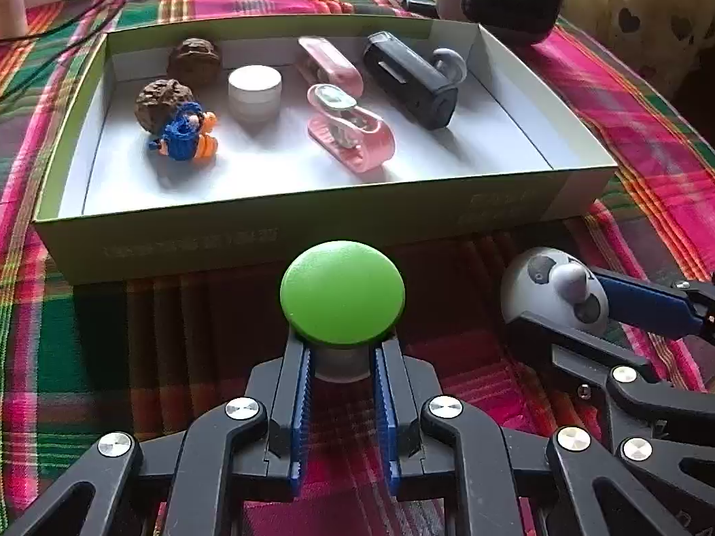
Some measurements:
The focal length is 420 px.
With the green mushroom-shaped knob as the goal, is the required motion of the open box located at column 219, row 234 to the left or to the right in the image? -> Right
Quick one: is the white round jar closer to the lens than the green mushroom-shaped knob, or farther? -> Farther
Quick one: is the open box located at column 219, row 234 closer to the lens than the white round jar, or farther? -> Closer
